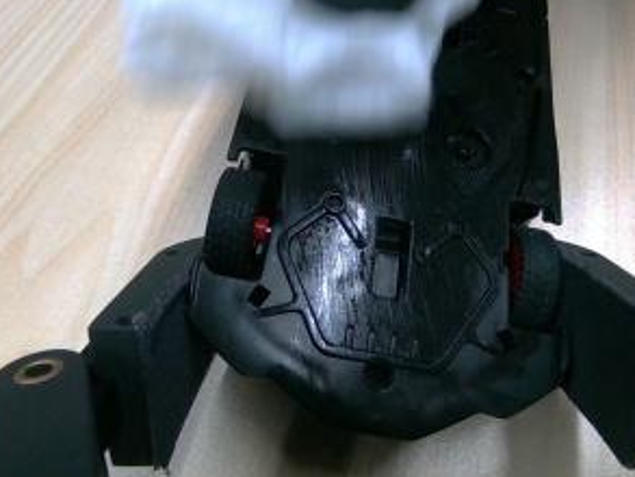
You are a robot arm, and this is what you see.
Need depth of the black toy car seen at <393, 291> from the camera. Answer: 0.077 metres
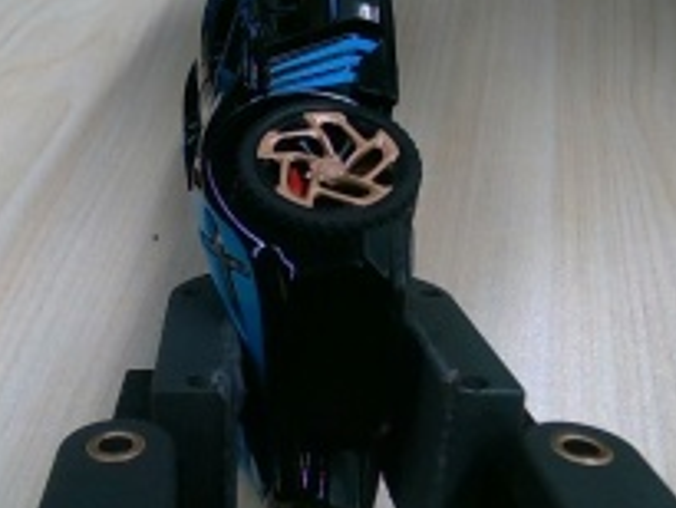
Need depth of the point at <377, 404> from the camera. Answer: 0.085 metres
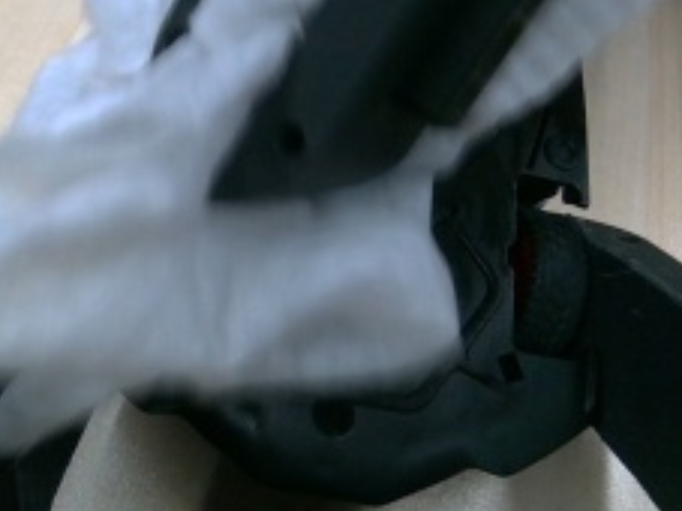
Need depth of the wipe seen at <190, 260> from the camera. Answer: 0.062 metres
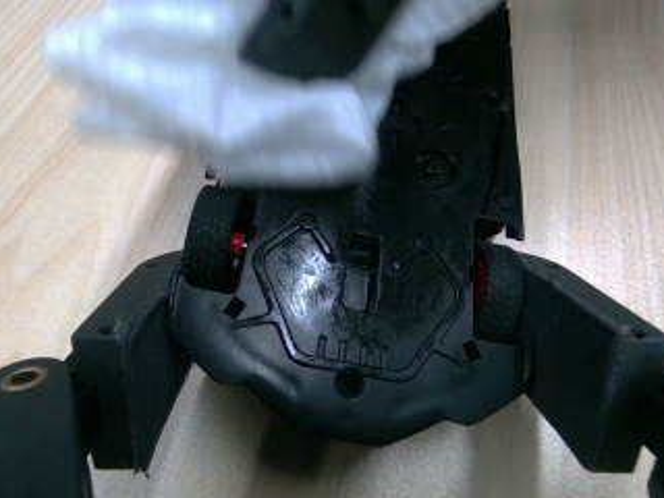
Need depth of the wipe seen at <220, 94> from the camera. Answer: 0.078 metres
